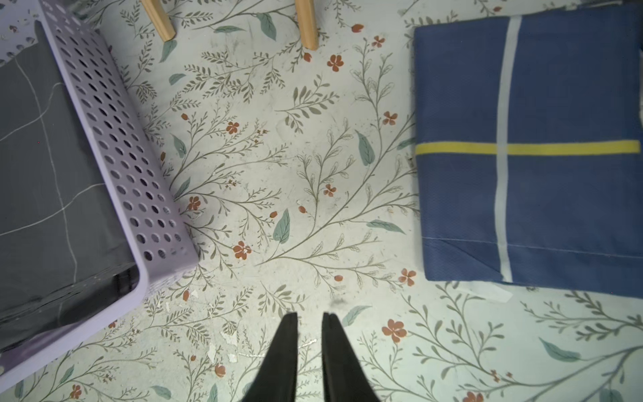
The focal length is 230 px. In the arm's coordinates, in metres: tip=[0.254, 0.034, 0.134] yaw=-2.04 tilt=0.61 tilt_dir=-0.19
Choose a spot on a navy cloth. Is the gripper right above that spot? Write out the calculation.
Navy cloth: at (574, 198)
Spot straight below the gripper: (339, 270)
Error right in the image ≈ 0.186 m
Error up in the image ≈ 0.061 m
Image right, in the arm's axes = (cos(yaw), sin(yaw)) = (cos(-2.04), sin(-2.04)) = (-0.452, -0.892)
Image up, in the arm's axes = (-sin(yaw), cos(yaw)) = (0.892, -0.452)
Move = error right · image right + error up · image up = 0.186 · (-0.452, -0.892) + 0.061 · (0.892, -0.452) = (-0.030, -0.193) m
Target = tip + move = (0.254, 0.034) + (-0.030, -0.193) = (0.224, -0.159) m
Length of the move = √((-0.030)² + (-0.193)²) = 0.195 m
Lined up (within 0.02 m)? 0.195 ≥ 0.02, so no
